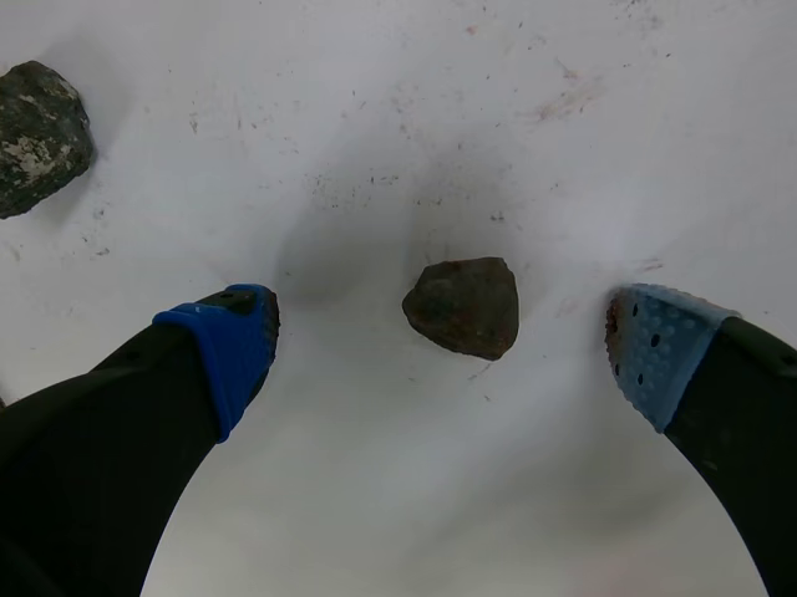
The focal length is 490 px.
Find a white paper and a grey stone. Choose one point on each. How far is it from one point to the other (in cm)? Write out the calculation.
White paper: at (523, 112), depth ≈ 9.8 cm
Grey stone: at (37, 138), depth ≈ 9.2 cm
Difference across the image ≈ 9.4 cm
Depth difference = 9.8 - 9.2 = 0.6 cm
Distance = sqrt(difference across the image^2 + depth difference^2) = sqrt(9.4^2 + 0.6^2) = 9.4 cm
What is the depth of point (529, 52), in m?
0.093
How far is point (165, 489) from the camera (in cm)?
8.2
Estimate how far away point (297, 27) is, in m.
0.094
